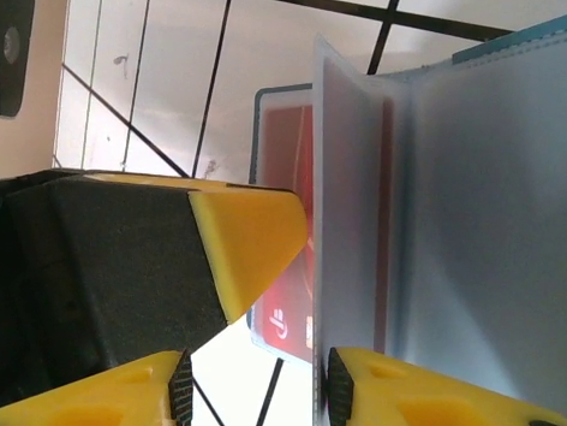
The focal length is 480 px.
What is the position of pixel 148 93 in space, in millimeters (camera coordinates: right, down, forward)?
(-87, -77, 296)

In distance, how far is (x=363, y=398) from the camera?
0.07 metres

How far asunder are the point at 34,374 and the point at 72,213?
42 millimetres

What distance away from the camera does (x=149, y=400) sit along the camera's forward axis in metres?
0.07

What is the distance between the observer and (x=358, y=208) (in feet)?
0.39

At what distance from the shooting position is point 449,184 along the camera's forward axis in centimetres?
13.1

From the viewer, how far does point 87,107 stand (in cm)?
40.1

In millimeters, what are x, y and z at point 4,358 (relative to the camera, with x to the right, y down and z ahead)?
(-65, 34, 106)

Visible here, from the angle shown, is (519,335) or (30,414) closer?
(30,414)

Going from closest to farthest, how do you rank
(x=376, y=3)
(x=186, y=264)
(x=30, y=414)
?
(x=30, y=414), (x=186, y=264), (x=376, y=3)

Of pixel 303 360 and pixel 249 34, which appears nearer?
pixel 303 360

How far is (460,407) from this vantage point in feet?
0.23

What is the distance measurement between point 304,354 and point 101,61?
30.4cm

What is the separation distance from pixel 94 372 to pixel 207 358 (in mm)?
140

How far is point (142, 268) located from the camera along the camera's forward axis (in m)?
0.11

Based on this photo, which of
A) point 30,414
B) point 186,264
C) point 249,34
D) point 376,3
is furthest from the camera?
point 249,34

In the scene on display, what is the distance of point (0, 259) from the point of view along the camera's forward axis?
0.362 feet

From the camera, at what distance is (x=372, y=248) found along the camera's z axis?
0.14 meters

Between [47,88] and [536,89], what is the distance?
20.70 inches

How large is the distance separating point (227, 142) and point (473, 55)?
12.6 cm

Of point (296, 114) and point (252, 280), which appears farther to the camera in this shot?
point (296, 114)

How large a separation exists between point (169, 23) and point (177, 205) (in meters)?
0.20

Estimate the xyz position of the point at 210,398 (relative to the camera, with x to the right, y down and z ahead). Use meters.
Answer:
(-0.038, 0.097, 0.248)
